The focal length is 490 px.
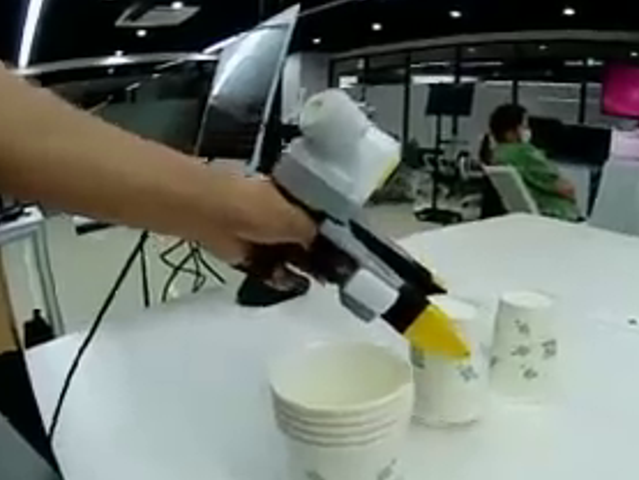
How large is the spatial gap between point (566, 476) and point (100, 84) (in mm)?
6534

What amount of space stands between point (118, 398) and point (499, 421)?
34.9cm

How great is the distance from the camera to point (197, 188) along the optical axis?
32.0cm

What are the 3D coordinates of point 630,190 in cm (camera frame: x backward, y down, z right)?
(-105.5, -15.2, 77.8)

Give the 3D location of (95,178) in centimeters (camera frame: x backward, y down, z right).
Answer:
(-29.4, -4.3, -14.8)

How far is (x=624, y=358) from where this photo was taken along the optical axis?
0.426 meters

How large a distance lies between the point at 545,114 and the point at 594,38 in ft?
3.637

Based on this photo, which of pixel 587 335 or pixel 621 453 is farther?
pixel 587 335

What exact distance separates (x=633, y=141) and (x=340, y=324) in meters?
2.906

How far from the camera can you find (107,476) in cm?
31.0

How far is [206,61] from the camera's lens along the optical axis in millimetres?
5569

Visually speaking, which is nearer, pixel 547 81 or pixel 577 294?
pixel 577 294

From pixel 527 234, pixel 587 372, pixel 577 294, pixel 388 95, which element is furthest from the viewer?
pixel 388 95

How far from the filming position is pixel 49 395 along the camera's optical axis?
1.422 feet

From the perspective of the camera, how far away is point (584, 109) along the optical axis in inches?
184.60

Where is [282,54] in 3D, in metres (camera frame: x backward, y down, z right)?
(-0.636, -0.254, -0.062)

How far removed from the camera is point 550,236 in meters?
0.993

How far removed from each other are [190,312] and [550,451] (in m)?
0.479

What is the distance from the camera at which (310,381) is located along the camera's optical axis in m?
0.242

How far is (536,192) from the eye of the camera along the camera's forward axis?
205.7 centimetres

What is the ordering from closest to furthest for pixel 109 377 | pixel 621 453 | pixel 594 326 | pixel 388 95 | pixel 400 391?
pixel 400 391
pixel 621 453
pixel 109 377
pixel 594 326
pixel 388 95

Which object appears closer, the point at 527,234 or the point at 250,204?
the point at 250,204

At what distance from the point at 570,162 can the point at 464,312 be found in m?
4.587
